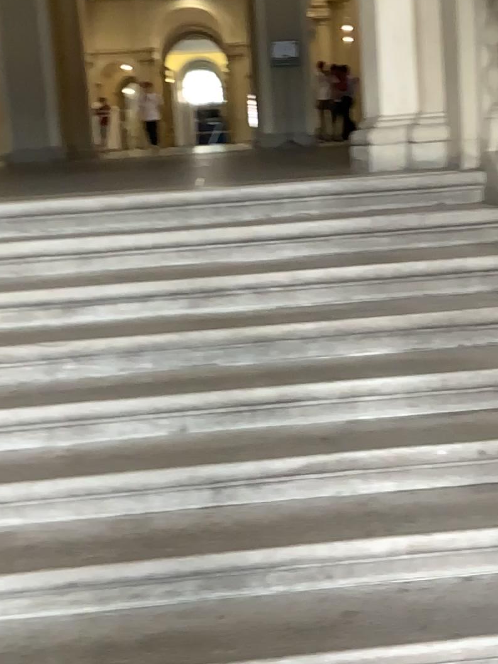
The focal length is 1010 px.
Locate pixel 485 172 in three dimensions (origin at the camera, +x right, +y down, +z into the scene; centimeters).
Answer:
(103, -69, 433)

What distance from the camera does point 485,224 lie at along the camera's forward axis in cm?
417

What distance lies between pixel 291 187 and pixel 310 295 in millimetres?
822

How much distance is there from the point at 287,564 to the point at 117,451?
73 centimetres

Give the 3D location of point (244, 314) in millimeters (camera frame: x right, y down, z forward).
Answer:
(-16, -66, 3756)

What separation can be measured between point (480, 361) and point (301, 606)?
3.96 feet

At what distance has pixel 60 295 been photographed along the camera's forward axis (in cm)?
392

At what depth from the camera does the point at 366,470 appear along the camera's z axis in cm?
309

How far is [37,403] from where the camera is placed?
3.38m

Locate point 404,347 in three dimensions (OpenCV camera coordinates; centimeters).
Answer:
(55, 5, 357)

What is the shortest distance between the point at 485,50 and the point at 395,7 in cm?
70

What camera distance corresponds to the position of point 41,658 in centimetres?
264

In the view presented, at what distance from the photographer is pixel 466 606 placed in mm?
2651

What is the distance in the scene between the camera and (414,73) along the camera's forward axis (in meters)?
4.77

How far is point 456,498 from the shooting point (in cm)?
296

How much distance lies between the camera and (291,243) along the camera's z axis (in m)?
4.07
